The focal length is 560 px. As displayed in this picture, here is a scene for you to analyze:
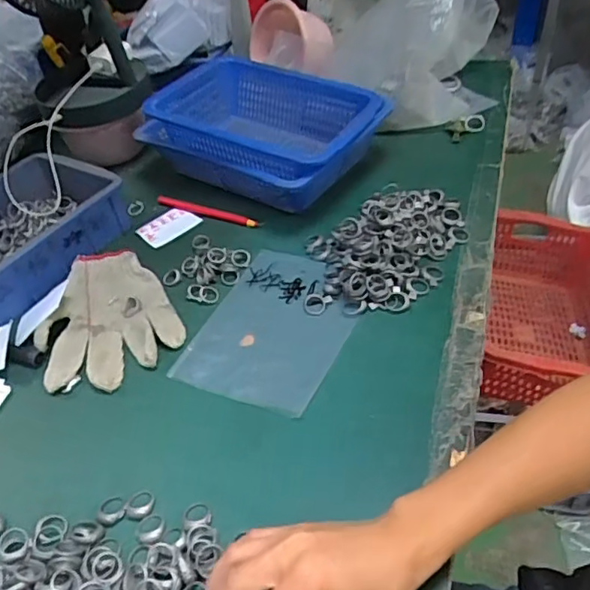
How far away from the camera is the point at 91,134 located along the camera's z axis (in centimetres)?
83.1

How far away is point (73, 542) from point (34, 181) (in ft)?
1.803

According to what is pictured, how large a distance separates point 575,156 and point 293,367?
120.2 cm

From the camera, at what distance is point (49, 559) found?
16.26 inches

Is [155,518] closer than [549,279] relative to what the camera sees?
Yes

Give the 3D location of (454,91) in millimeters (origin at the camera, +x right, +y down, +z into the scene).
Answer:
(264, -336, 925)

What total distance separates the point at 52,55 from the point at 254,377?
27.97 inches

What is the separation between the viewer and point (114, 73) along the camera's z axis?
83.2cm

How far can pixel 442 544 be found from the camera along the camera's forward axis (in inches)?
13.76

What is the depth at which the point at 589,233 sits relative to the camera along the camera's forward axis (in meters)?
1.238

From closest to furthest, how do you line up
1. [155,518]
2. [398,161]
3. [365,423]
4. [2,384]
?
1. [155,518]
2. [365,423]
3. [2,384]
4. [398,161]

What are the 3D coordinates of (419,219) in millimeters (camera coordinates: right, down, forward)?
(142, -87, 641)

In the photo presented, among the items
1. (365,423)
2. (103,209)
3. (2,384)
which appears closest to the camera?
(365,423)

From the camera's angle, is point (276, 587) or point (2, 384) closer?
point (276, 587)

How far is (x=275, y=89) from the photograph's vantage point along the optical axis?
825mm

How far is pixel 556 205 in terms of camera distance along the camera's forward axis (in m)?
1.470

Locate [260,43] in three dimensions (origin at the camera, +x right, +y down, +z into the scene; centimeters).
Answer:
(-6.3, -46.1, 102.3)

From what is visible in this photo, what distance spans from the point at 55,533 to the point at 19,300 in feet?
0.967

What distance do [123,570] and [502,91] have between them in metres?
0.807

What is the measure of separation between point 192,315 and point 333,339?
0.159 meters

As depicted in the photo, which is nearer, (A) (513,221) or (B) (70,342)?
(B) (70,342)

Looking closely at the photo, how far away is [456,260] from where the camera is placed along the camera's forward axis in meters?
0.613

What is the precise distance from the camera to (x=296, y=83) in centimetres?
81.1
